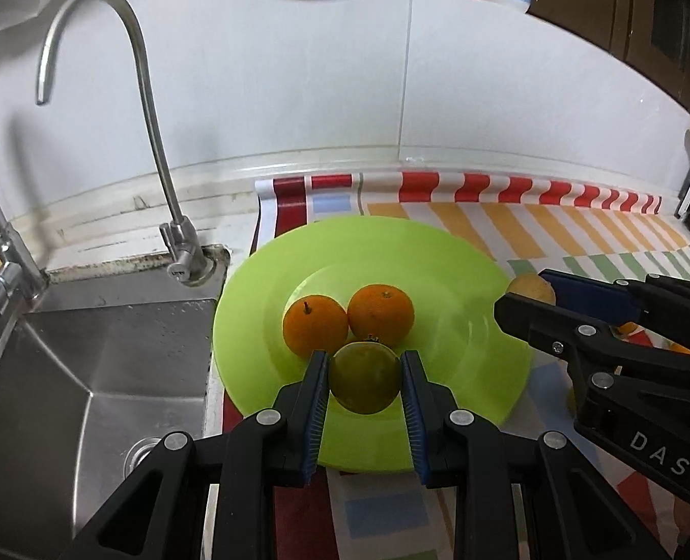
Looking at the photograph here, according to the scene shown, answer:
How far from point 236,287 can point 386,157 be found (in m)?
0.22

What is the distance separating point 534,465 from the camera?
0.06 m

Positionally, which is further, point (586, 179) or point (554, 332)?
point (586, 179)

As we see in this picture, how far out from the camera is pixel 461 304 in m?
0.23

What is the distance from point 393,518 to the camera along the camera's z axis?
0.411 feet

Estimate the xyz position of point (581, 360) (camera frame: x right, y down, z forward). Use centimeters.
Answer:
(7.3, 2.5, 7.5)

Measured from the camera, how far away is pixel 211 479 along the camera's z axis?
0.07 metres

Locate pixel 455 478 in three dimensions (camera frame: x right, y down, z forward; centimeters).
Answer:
(2.7, 5.0, 6.3)

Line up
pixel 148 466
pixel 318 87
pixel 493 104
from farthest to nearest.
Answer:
pixel 493 104 > pixel 318 87 > pixel 148 466

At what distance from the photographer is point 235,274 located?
0.23m

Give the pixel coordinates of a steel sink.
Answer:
(88, 341)

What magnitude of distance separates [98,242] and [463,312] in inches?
16.60

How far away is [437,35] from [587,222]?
0.32m

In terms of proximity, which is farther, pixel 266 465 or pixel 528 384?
pixel 528 384

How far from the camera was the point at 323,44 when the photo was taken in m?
0.23

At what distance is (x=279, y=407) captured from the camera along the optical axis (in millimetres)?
88

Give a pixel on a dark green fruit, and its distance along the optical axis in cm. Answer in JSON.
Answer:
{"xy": [366, 379], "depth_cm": 10.6}

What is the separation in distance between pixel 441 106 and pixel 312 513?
1.206 feet

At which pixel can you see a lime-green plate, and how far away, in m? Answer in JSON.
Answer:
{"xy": [460, 290], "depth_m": 0.232}

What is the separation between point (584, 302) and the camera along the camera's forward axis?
114 millimetres
